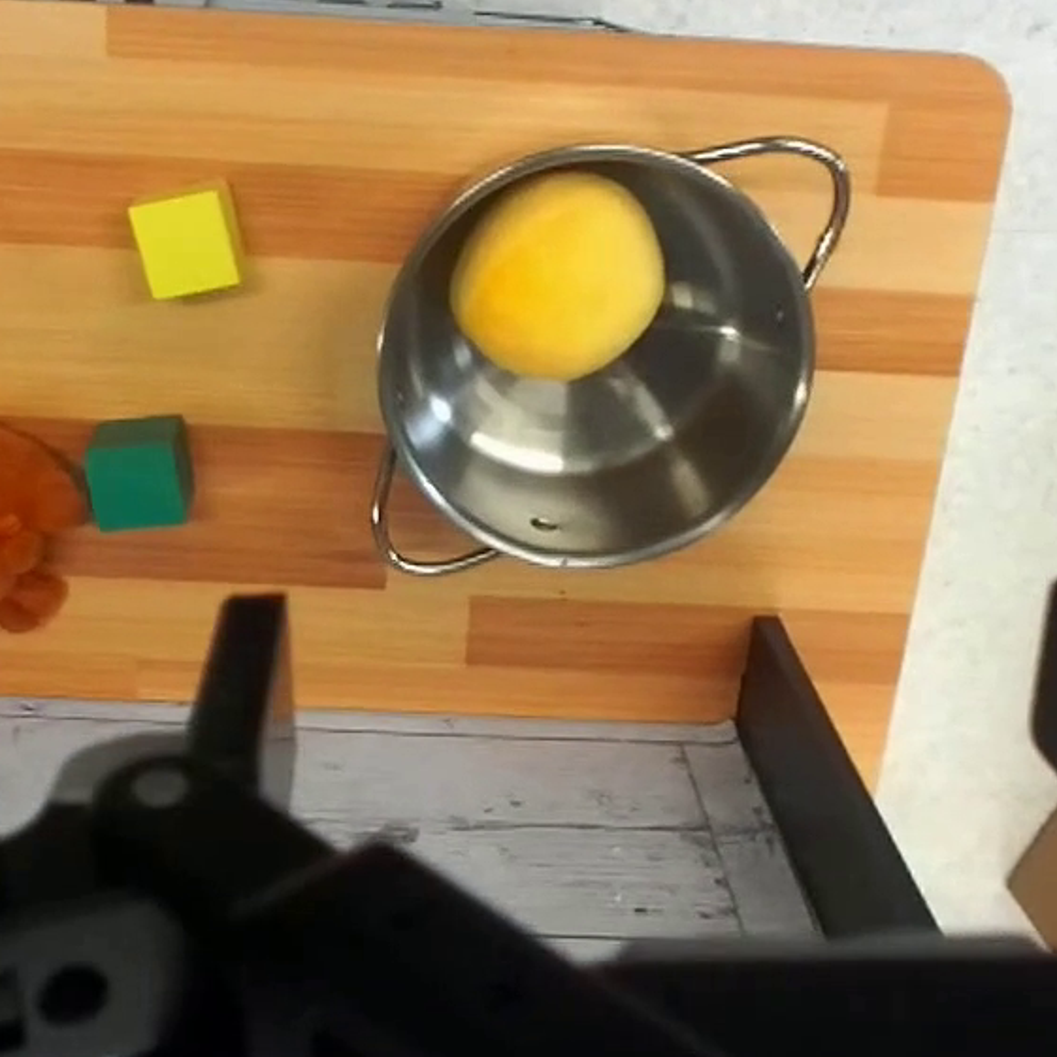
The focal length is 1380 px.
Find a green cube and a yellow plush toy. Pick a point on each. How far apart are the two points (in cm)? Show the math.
Green cube: pixel (140, 470), depth ≈ 44.5 cm
Yellow plush toy: pixel (558, 277), depth ≈ 41.4 cm
Difference across the image ≈ 14.4 cm
Depth difference = 44.5 − 41.4 = 3.1 cm
Total distance = √(difference across the image² + depth difference²) = √(14.4² + 3.1²) = 14.7 cm
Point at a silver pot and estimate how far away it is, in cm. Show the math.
Location: (730, 415)
Edge pixels: (379, 365), (812, 348)
Size in the image = √((812 − 379)² + (365 − 348)²) = 433 px
Real size ≈ 12.8 cm
Distance from the camera = focal length × real size ÷ size in the image = 1380 × 12.8 ÷ 433 = 40.8 cm
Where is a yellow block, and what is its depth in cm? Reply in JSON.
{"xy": [187, 243], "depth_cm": 42.3}
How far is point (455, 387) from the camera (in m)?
0.450
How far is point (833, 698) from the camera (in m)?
0.512
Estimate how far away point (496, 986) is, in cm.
8.3
